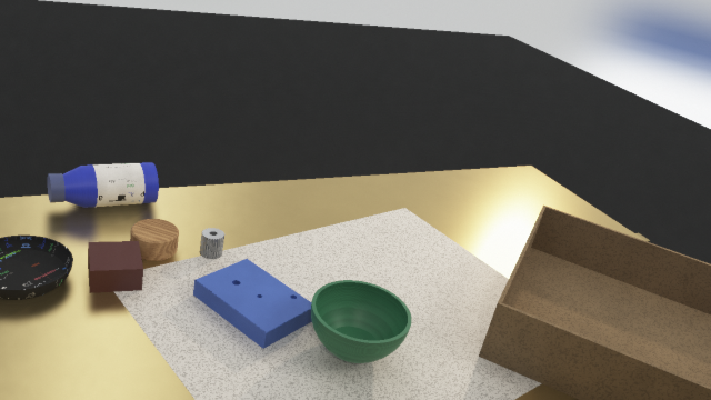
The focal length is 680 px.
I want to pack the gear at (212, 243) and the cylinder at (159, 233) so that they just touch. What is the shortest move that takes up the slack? About 2.2 cm.
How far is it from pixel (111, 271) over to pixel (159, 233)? About 7.8 cm.
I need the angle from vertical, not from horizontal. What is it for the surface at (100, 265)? About 89 deg.
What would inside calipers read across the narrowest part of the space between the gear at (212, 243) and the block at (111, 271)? About 6.3 cm.
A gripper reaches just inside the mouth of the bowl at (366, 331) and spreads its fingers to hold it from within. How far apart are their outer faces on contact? About 8.2 cm.
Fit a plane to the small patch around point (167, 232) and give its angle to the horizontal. About 1 deg.
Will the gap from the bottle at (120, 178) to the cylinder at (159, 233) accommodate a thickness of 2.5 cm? Yes.
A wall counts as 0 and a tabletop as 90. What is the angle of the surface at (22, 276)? About 90 deg.
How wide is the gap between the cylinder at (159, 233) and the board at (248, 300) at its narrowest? About 6.0 cm.
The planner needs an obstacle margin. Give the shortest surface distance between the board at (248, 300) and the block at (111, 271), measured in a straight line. About 4.6 cm.
